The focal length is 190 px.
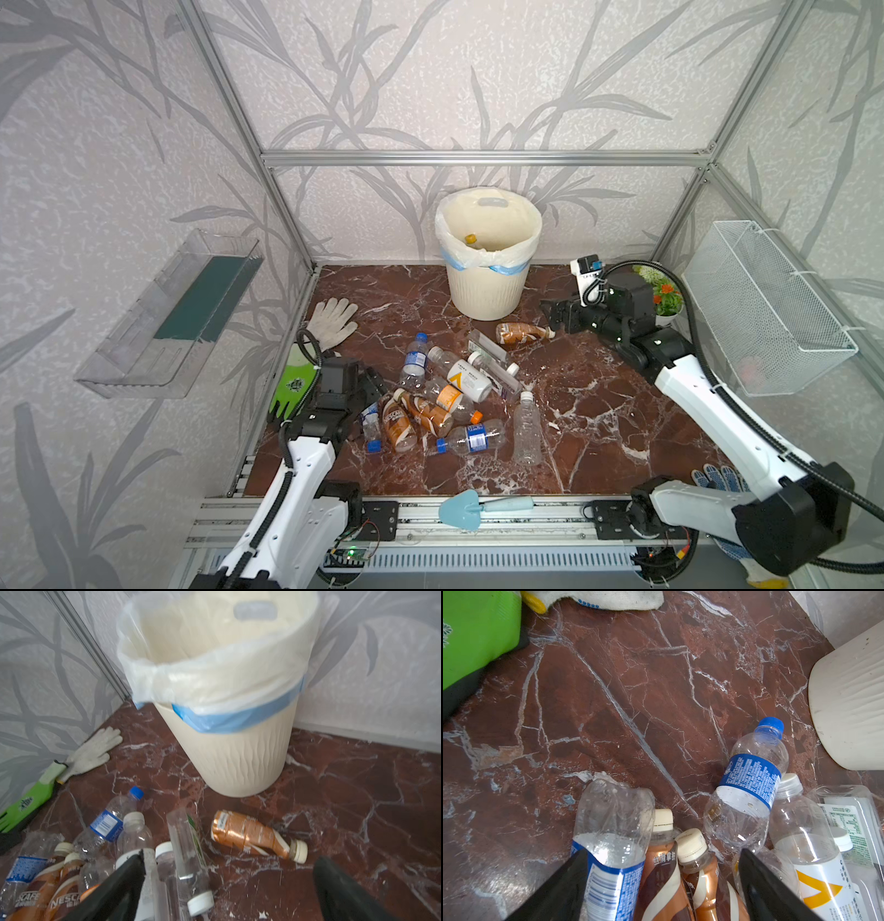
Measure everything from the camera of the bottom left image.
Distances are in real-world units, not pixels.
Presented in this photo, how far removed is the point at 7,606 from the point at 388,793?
997 mm

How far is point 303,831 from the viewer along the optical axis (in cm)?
34.6

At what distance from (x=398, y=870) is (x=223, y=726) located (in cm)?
35.2

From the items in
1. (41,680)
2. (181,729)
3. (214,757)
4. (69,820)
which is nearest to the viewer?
(181,729)

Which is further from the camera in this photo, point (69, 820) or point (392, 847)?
point (69, 820)

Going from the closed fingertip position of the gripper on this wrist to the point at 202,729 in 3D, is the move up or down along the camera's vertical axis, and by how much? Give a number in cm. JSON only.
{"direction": "up", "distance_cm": 7.9}

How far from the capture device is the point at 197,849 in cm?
33.3

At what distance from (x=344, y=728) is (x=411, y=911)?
1.180 feet

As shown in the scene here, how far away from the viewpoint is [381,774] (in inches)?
14.77

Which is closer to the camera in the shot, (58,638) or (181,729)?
(181,729)

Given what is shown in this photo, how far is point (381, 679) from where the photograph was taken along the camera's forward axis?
0.369m

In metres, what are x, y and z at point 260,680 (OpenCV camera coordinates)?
(0.038, -0.068, 0.176)

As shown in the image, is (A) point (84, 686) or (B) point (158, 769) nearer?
(B) point (158, 769)

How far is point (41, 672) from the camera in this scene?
1.937 ft

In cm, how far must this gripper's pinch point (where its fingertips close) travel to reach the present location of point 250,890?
27.8

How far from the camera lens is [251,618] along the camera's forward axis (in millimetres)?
348

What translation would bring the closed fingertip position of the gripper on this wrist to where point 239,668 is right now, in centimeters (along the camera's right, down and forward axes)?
(1.6, -12.5, 7.3)

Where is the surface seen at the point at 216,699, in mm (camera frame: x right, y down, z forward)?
(-3, -52, 185)

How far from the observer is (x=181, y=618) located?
0.327 meters

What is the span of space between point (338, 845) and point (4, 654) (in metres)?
0.909

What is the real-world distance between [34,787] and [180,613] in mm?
612

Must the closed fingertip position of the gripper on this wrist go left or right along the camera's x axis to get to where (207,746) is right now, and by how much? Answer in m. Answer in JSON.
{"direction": "left", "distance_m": 0.021}

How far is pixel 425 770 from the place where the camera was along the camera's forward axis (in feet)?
1.183

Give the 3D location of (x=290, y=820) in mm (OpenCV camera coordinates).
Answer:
(139, 120, 362)

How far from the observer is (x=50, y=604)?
0.572 metres

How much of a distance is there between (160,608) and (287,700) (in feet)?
0.808

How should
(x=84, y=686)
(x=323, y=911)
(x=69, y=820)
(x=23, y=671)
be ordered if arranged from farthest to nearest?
(x=84, y=686) → (x=23, y=671) → (x=69, y=820) → (x=323, y=911)
